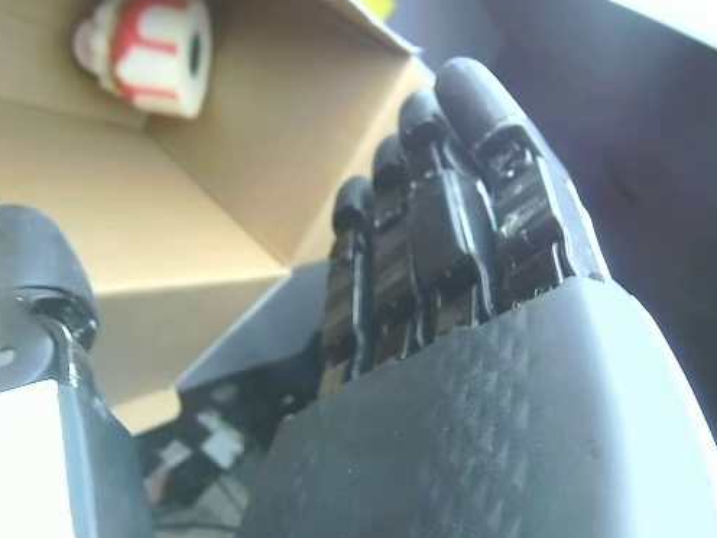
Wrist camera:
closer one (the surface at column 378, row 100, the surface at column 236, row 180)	the surface at column 378, row 100
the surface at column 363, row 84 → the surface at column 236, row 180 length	105 mm
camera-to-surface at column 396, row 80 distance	244 mm
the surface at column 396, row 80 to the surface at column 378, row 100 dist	14 mm
